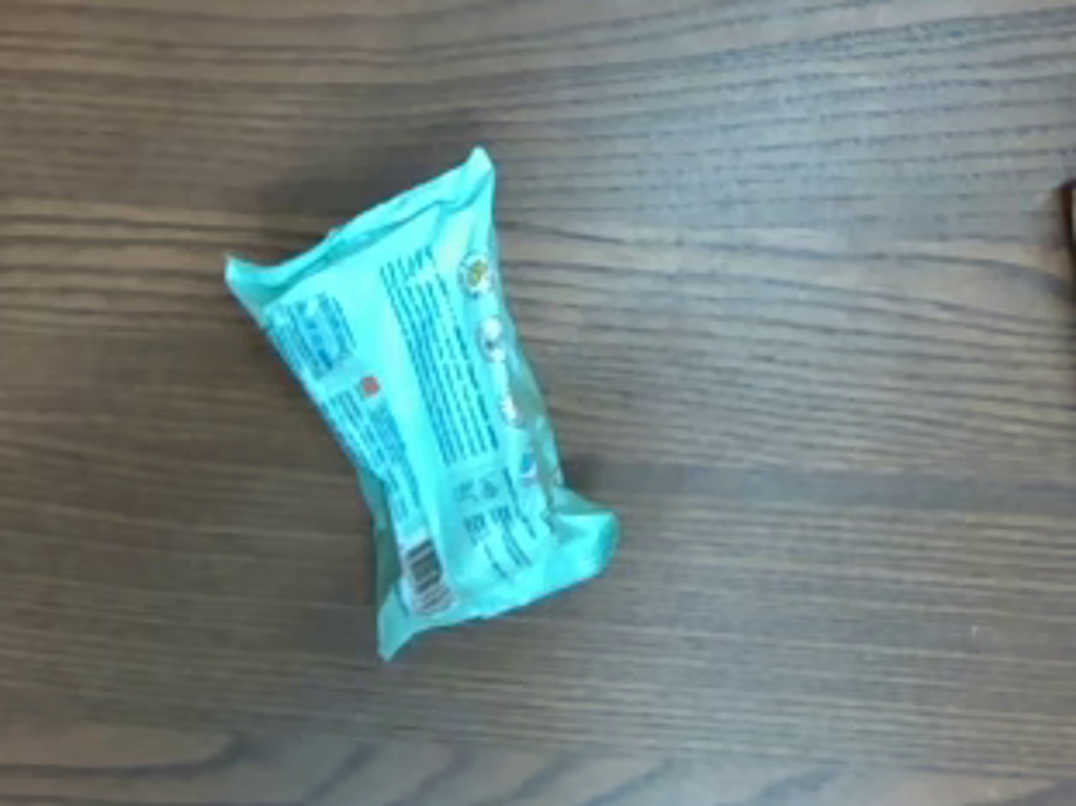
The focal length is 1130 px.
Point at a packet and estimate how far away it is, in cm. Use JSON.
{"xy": [378, 313], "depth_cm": 31.5}
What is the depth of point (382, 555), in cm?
31.9
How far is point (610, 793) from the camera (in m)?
0.345
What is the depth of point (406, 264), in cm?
31.6
